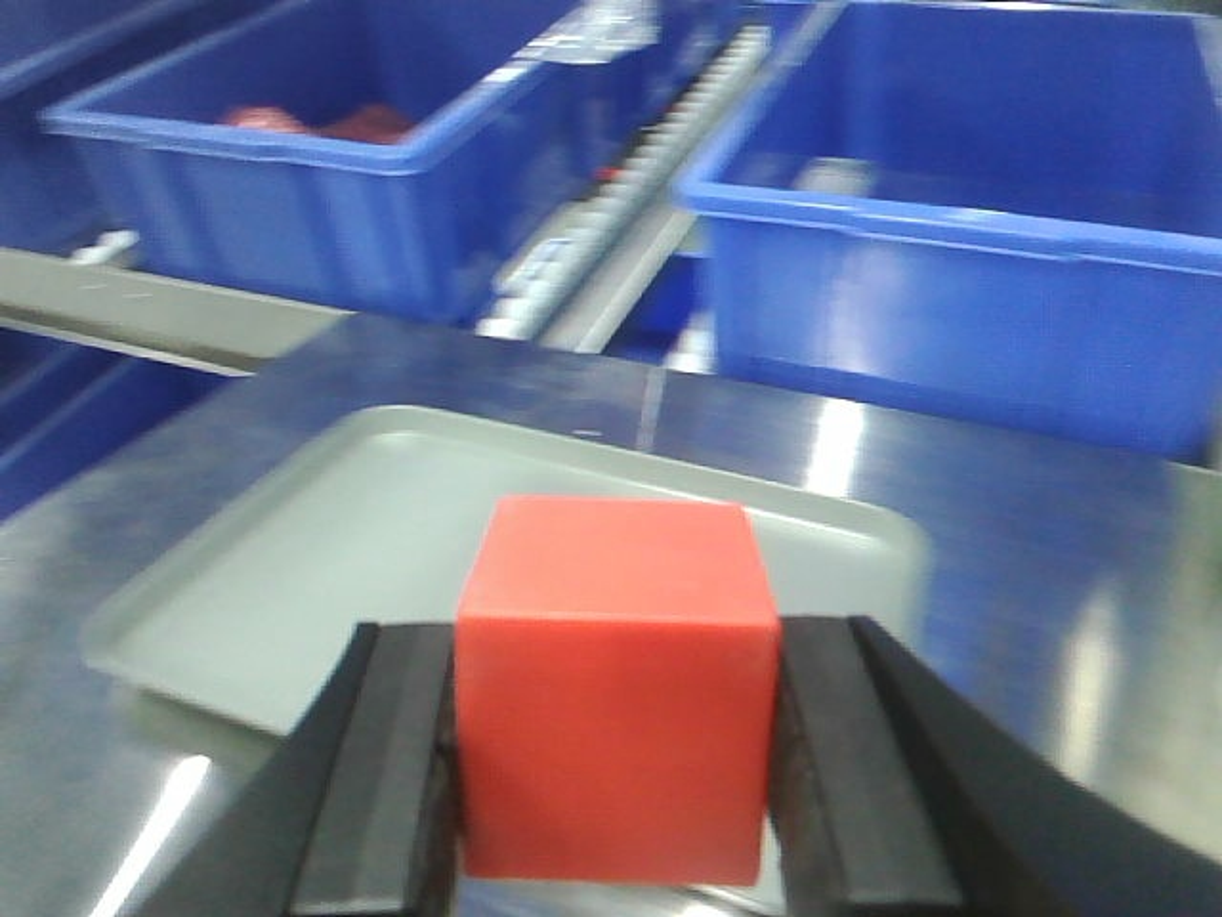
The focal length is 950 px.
After the wrist spins the camera 180 degrees about its viewing axis, where does the blue bin located at (1016, 276) appear, left or right?
A. right
B. left
Answer: B
Does the blue bin located at (1016, 276) fall inside the right half of the frame?
A. yes
B. no
Answer: A
